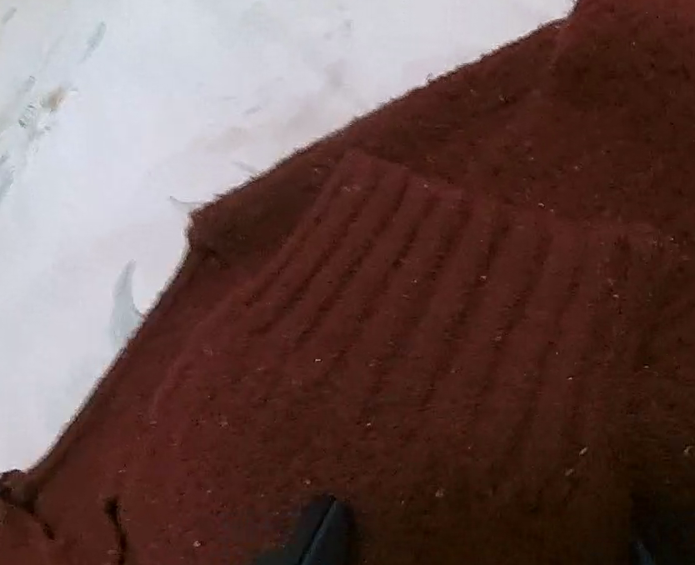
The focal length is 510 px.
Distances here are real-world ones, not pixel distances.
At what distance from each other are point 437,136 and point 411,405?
0.07 meters

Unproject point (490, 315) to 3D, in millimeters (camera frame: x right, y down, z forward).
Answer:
(28, 6, 99)

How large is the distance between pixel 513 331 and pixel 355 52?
0.427ft

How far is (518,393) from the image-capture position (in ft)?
0.29

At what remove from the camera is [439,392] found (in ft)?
0.31

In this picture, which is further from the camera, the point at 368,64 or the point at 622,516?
the point at 368,64

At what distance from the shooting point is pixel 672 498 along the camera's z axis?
0.07 meters

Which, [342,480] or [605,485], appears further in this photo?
[342,480]

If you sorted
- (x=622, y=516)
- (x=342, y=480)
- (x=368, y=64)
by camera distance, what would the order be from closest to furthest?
(x=622, y=516)
(x=342, y=480)
(x=368, y=64)

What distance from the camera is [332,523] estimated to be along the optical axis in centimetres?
9.1

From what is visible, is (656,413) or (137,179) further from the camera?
(137,179)

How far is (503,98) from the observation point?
0.418ft

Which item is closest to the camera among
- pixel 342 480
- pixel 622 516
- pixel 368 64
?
pixel 622 516

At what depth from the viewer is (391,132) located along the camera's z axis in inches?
5.48

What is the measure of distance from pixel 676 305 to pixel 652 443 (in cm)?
2.9

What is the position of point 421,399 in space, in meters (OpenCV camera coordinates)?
(0.014, 0.023, 0.096)

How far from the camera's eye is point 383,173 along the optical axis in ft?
0.44

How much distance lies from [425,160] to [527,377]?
67 millimetres

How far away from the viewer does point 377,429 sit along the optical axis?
0.10 m

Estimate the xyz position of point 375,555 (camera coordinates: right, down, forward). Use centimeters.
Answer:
(0.3, 5.2, 8.9)

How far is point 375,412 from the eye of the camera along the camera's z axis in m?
0.10
